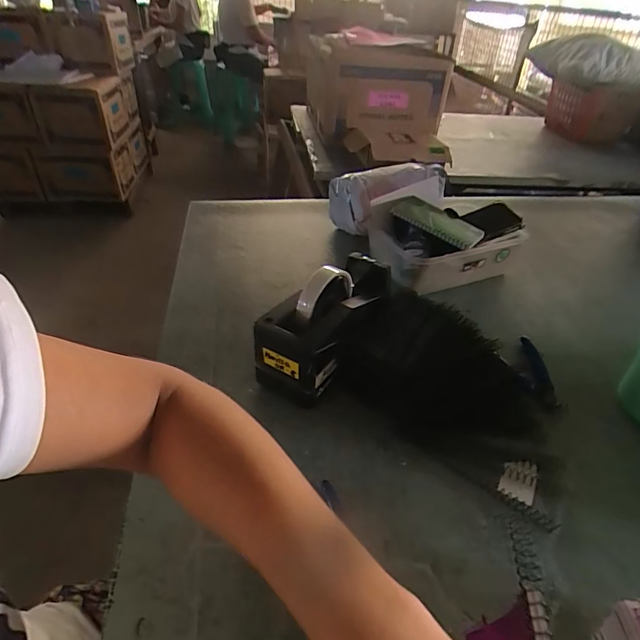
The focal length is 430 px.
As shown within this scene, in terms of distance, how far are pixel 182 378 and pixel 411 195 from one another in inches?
22.22

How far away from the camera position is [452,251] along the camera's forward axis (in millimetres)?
629

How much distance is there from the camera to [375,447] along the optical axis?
43.1 cm

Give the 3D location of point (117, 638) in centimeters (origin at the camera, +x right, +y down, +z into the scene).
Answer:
(-14.2, 22.3, 29.9)

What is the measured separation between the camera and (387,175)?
81.4 centimetres

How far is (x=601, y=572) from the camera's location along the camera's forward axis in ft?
1.163

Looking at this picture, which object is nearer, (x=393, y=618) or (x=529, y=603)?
(x=393, y=618)

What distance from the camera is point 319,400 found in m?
0.455

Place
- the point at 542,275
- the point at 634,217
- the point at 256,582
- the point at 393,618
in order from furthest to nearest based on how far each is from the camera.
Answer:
the point at 634,217, the point at 542,275, the point at 256,582, the point at 393,618

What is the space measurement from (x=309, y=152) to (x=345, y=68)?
45.3 centimetres

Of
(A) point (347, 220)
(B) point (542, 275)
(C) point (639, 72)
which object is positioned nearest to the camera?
(B) point (542, 275)

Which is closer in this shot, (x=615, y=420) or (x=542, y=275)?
(x=615, y=420)

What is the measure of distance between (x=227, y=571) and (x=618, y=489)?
1.225 feet

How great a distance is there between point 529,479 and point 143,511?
1.179 feet

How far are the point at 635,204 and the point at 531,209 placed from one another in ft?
1.048

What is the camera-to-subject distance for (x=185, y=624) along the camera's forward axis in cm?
30.9

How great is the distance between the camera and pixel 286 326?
1.447ft

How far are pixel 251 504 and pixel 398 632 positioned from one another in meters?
0.090

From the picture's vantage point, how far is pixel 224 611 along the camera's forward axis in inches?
12.38

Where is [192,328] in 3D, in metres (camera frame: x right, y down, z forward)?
(-0.177, 0.012, 0.595)

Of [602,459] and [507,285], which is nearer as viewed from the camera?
[602,459]

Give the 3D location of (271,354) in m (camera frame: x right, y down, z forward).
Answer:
(-0.051, 0.036, 0.443)

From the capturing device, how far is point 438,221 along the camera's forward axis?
0.694 metres
